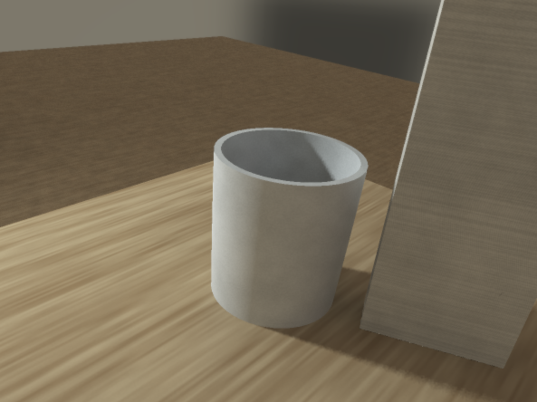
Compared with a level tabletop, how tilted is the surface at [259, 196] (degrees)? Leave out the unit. 89
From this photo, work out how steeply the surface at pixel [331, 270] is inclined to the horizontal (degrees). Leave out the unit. 87
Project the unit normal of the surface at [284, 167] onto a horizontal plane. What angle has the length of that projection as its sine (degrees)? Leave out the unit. 88
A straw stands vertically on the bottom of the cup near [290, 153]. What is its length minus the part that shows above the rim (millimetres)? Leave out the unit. 81
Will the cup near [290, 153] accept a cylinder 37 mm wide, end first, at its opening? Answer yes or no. Yes.
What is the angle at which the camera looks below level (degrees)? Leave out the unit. 26
